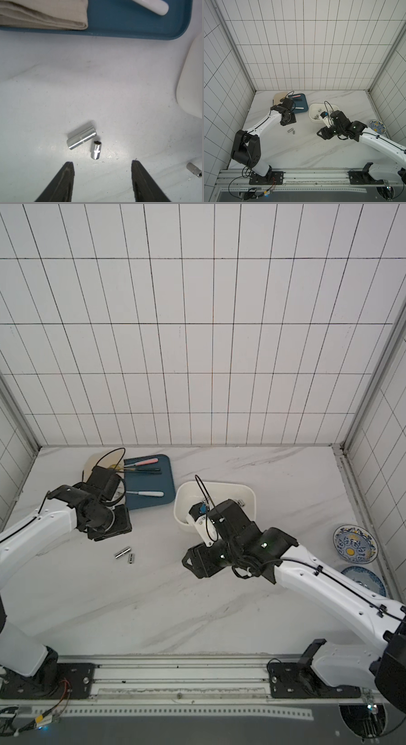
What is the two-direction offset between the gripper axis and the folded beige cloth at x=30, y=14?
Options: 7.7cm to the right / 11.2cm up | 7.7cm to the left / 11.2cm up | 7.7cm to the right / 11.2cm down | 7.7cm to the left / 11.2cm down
7.7cm to the left / 11.2cm up

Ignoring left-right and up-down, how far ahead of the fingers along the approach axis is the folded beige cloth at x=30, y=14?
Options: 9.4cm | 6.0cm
9.4cm

